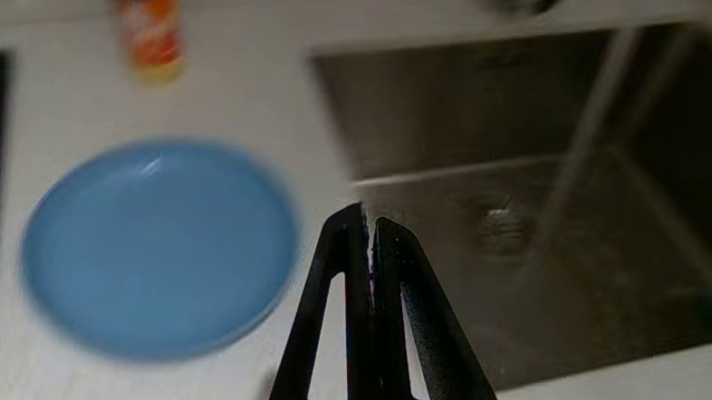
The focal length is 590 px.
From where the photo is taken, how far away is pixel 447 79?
73.3cm

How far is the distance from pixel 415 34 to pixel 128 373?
0.488 m

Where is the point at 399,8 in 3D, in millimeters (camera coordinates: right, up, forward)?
(49, 224, 722)

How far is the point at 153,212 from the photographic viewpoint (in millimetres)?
462

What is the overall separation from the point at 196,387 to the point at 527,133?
613mm

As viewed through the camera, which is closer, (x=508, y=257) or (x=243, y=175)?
(x=243, y=175)

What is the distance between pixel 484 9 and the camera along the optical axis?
2.427 feet

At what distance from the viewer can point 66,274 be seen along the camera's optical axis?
41.1 cm

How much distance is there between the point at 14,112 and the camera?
0.523 metres

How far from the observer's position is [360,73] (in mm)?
685

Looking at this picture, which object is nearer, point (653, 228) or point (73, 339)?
point (73, 339)

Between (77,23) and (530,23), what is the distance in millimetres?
512

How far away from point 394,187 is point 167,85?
354mm

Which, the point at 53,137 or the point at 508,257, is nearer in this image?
the point at 53,137

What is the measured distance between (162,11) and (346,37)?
220 mm

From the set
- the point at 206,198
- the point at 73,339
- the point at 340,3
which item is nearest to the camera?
the point at 73,339

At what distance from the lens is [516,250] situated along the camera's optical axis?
78.4 cm

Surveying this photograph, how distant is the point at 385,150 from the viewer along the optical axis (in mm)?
779

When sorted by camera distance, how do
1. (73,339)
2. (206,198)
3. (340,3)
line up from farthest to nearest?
1. (340,3)
2. (206,198)
3. (73,339)

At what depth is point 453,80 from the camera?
0.738 meters

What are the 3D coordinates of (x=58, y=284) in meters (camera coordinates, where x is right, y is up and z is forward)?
(-0.215, -0.061, 0.403)

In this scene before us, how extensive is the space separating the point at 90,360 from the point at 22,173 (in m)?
0.193

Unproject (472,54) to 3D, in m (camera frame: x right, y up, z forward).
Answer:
(0.133, 0.168, 0.719)
